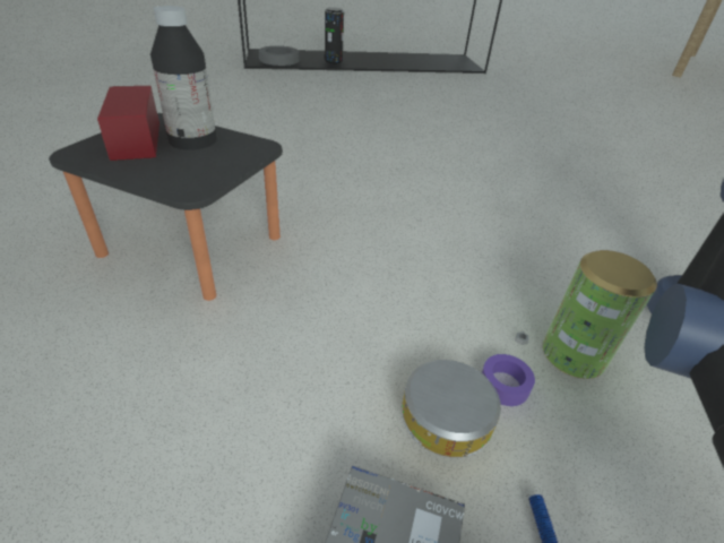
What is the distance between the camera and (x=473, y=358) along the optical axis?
1.578ft

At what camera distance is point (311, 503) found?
0.35 m

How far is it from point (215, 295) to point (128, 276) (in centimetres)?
11.6

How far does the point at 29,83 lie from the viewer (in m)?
1.04

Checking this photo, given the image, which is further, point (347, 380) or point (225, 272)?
point (225, 272)

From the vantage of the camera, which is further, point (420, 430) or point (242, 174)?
point (242, 174)

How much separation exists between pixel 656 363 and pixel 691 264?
0.26m

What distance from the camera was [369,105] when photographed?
106.4cm

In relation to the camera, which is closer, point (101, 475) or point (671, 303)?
point (671, 303)

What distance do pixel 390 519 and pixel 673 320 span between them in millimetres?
241

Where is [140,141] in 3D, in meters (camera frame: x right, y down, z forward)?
(-0.238, -0.139, 0.487)

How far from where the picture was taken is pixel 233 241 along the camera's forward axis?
61.6cm

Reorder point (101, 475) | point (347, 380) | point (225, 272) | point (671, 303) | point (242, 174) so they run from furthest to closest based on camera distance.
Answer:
1. point (225, 272)
2. point (242, 174)
3. point (347, 380)
4. point (101, 475)
5. point (671, 303)

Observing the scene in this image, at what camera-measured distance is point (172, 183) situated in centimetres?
46.1

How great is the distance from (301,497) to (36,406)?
255mm

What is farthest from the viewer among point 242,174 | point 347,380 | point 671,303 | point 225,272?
point 225,272

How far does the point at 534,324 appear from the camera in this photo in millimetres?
527

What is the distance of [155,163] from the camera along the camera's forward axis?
0.49 meters

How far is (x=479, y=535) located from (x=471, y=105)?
99.1 centimetres

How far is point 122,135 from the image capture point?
0.48 m

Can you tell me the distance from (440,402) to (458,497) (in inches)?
2.94

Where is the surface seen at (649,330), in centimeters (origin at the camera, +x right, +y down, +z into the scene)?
(22.6, 4.7, 35.6)

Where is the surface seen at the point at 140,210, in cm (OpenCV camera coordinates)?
(-32.2, -8.8, 66.0)
